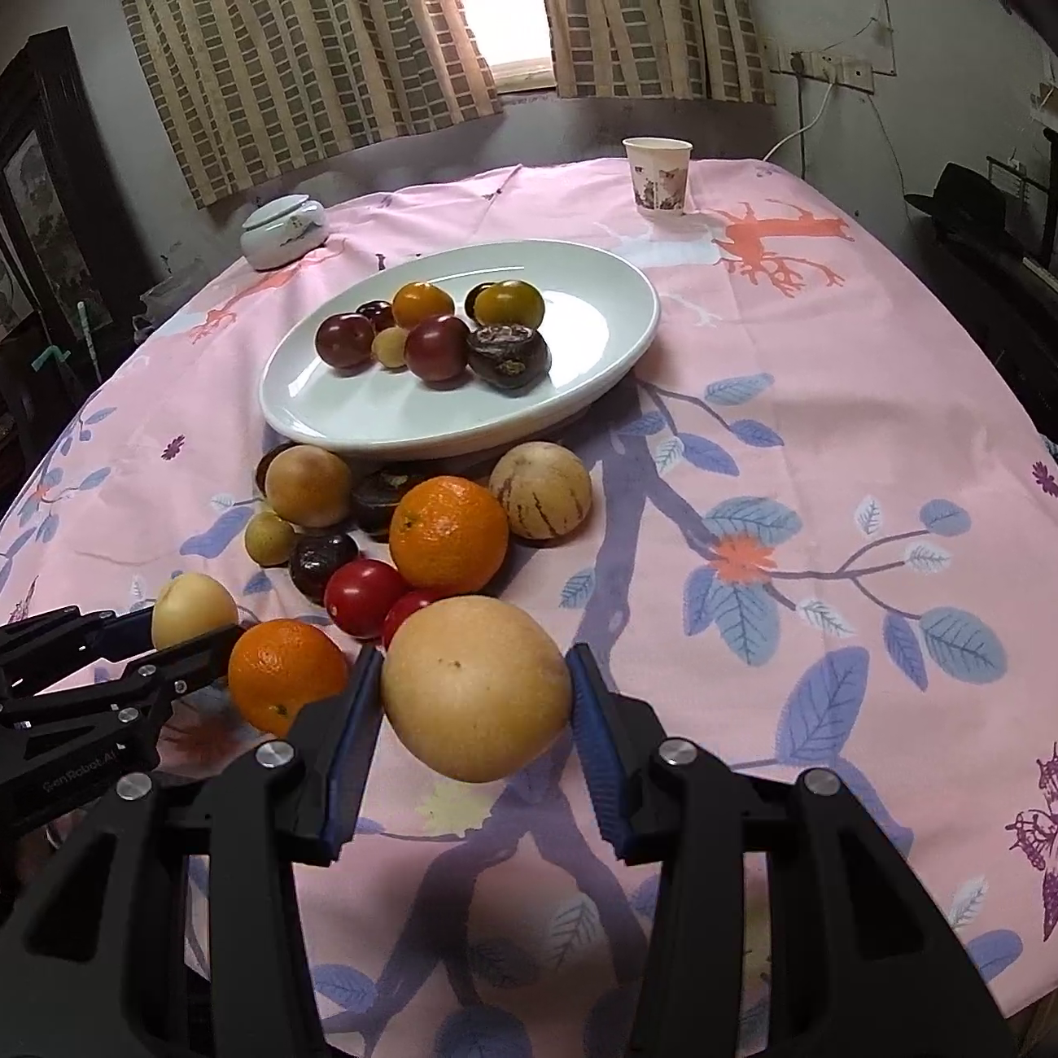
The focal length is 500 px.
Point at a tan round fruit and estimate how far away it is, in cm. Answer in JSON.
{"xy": [474, 677], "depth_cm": 10.0}
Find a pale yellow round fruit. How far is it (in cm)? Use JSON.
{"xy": [193, 604], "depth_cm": 17.0}
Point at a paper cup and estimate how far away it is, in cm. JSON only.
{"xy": [658, 163], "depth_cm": 37.4}
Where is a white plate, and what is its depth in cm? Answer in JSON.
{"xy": [605, 310], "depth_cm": 29.6}
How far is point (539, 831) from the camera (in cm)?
13.6
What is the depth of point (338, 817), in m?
0.070
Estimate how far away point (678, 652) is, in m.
0.163
